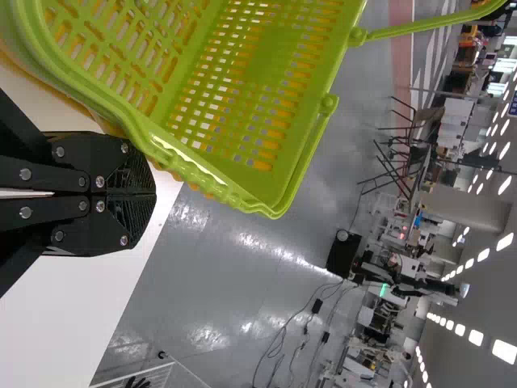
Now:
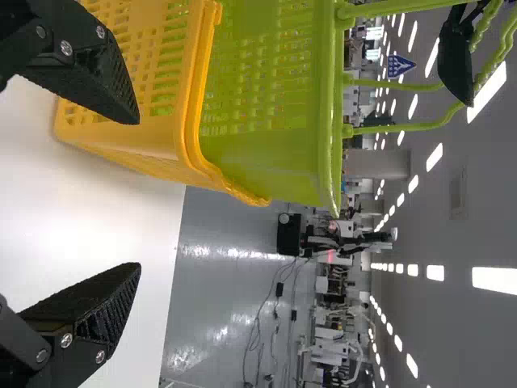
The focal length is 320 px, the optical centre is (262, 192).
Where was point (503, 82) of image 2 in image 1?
out of view
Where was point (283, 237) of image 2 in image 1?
[336, 254]
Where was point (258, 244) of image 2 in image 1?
[307, 253]
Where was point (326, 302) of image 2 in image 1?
[365, 336]
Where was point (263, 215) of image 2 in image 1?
[320, 226]
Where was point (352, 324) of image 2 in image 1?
[387, 369]
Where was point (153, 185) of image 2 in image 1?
hidden
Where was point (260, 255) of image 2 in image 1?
[306, 265]
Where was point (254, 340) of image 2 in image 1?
[275, 348]
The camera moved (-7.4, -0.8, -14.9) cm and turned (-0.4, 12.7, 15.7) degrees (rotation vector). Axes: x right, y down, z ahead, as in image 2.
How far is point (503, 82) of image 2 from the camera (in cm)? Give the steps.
In image 1: out of view, so can't triangulate
Depth ~ 377.6 cm
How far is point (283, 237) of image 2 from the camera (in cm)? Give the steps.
In image 1: (336, 254)
Lens distortion: small
Without the rotation = (336, 254) rotated by (0.4, -12.7, -15.7) degrees = (278, 238)
Shift in x = 278 - 283 = -5 px, too small to triangulate
Depth ~ 444.9 cm
